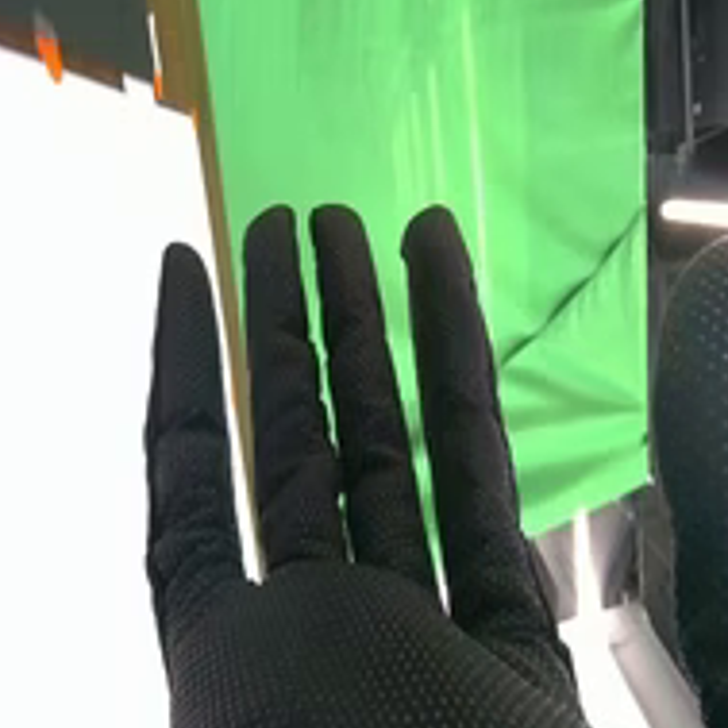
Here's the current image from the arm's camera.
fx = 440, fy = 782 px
Operator: Give the 3D distance separating the surface at (552, 441) and the surface at (614, 129). Measure in centimeters. Just the number.
Robot: 53.3
Operator: depth from camera for the surface at (572, 433)
Measure in centimeters. Just the number.
Robot: 130.8
Operator: Please tell me whether the surface at (98, 202) or the surface at (552, 441) is farther from the camera.
Robot: surface at (552, 441)
Operator: How far does the camera sit from the surface at (568, 75)? Measure in centimeters. Just the number.
Robot: 118.5
Operator: what's the real distance the surface at (568, 75) to the surface at (98, 202)
Measure in centimeters. Just the number.
Robot: 124.9
Operator: Distance of the surface at (229, 55) from camera < 70 centimetres? True or false?
Robot: False.
